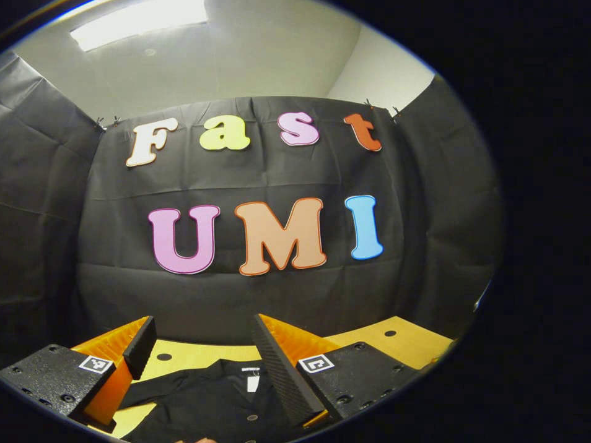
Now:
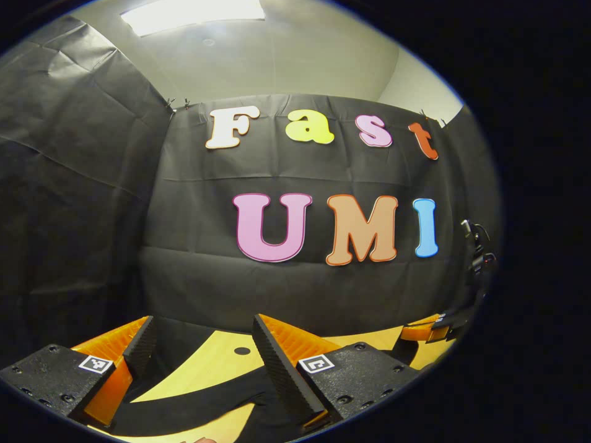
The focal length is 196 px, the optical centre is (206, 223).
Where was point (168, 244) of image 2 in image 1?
[97, 260]
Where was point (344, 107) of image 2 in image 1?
[268, 107]
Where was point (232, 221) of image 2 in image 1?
[149, 237]
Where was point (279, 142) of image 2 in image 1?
[192, 153]
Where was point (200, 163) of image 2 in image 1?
[122, 181]
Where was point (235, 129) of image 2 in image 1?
[152, 144]
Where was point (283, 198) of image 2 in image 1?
[192, 211]
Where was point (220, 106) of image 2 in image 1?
[144, 121]
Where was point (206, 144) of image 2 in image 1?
[127, 162]
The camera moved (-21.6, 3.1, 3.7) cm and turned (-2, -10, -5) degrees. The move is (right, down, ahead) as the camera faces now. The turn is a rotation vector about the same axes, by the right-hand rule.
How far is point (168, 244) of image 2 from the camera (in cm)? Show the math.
In image 1: (97, 260)
Lens distortion: too large to triangulate
Depth ≈ 88.6 cm
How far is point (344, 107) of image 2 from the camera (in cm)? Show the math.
In image 1: (268, 107)
Lens distortion: too large to triangulate
Depth ≈ 63.3 cm
